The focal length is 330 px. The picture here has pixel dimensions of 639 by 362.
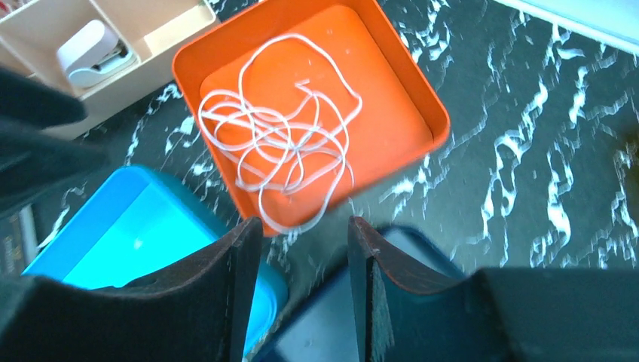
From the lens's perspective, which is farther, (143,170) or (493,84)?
(493,84)

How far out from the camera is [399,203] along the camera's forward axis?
1.009ft

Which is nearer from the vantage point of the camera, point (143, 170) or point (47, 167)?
point (47, 167)

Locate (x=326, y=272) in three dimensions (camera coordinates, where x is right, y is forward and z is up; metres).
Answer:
(0.006, 0.305, -0.082)

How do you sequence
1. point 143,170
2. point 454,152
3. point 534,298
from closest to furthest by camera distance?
point 534,298, point 143,170, point 454,152

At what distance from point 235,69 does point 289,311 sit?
245 mm

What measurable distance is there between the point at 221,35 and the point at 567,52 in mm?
327

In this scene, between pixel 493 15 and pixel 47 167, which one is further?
pixel 493 15

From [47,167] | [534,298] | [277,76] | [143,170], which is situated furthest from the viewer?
[277,76]

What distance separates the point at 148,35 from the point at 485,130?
1.187 ft

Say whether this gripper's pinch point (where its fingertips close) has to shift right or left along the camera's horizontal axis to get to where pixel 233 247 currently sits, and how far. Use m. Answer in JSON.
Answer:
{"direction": "left", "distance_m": 0.019}

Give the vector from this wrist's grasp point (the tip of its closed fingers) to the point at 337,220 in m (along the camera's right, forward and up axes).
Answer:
(0.025, 0.161, -0.017)

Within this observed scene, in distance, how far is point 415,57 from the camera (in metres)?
0.324

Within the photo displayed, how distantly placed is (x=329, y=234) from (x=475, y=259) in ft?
0.442

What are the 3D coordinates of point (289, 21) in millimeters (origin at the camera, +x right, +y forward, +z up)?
(-30, 324, 162)

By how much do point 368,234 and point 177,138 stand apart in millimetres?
282

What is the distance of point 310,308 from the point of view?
0.293 metres

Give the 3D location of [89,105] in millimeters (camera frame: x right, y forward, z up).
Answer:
(-223, 313, 77)

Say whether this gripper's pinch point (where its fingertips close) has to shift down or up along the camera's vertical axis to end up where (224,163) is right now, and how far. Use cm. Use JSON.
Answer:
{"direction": "up", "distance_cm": 3.6}

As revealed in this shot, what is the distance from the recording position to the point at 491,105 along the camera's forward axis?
0.311 metres

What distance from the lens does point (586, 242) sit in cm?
28.9

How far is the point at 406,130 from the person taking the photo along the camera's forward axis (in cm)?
31.2

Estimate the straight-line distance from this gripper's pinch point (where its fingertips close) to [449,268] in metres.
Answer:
0.166

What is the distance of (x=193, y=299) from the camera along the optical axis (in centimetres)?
6.6

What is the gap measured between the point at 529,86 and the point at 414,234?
186mm

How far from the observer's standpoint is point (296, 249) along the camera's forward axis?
0.311 meters

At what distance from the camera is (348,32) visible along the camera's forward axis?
12.95 inches
